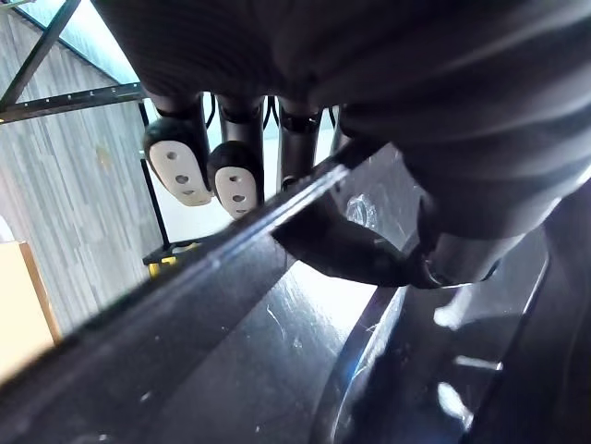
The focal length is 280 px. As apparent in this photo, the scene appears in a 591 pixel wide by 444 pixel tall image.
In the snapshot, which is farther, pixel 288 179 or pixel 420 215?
pixel 288 179

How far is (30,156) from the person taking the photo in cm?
101.4

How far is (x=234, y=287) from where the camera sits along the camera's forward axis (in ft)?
0.272

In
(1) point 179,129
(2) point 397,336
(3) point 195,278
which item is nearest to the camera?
(3) point 195,278

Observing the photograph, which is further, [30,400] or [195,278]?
[195,278]

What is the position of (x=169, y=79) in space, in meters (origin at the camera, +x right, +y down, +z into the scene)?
(-0.037, -0.043, 0.079)

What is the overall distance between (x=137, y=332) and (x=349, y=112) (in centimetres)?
7.2

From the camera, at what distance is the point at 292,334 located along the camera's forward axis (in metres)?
0.119

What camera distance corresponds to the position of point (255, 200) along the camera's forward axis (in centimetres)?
12.0

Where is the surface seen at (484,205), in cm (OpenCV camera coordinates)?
(4.6, -0.6, 7.0)

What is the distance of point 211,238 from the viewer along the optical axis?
79 millimetres

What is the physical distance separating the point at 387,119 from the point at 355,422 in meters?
0.147

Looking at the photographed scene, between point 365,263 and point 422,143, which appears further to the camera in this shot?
point 365,263

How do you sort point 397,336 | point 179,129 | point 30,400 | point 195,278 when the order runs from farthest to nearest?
point 397,336 → point 179,129 → point 195,278 → point 30,400

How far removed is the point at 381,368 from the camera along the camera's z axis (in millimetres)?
158

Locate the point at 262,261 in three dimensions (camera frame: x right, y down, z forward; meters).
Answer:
(-0.012, 0.009, 0.087)

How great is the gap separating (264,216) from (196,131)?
0.050m

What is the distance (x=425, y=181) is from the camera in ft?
0.238

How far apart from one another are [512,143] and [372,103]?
0.029 m

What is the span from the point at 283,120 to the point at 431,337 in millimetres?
163

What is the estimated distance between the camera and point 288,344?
0.387ft

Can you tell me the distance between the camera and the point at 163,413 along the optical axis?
8.6 centimetres

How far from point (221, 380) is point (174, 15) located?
0.108 m
